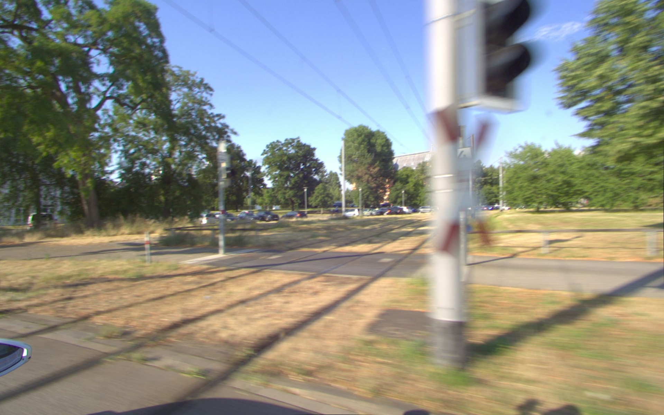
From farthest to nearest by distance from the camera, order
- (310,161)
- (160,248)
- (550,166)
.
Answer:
(310,161)
(550,166)
(160,248)

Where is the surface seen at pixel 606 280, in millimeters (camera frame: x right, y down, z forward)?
(5314, 1245, 6592)

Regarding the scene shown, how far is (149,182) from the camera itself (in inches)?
1132

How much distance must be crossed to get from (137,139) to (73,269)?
70.3 feet

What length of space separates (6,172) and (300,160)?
177ft

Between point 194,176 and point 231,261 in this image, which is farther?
point 194,176

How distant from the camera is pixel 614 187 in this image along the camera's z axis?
31.5 m

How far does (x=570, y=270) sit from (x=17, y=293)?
11.5 meters

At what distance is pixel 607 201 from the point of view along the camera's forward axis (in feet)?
111

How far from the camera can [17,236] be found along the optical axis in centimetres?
1766

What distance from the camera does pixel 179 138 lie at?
25699 mm

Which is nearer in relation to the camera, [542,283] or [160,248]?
[542,283]

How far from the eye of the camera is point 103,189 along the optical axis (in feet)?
90.2

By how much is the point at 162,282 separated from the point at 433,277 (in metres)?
6.05

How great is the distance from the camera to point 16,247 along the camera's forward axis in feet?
48.7

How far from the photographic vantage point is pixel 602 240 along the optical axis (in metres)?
11.8

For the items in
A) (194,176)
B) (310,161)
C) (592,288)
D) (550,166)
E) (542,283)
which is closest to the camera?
(592,288)

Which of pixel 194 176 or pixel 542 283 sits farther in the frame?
pixel 194 176

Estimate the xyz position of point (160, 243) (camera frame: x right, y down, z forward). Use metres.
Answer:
(-7.74, 1.28, 15.34)

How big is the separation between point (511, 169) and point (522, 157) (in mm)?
5392

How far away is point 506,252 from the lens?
10507mm

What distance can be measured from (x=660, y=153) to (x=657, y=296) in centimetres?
620

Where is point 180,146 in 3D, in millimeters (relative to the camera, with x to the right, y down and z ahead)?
(-11491, -4890, 25588)
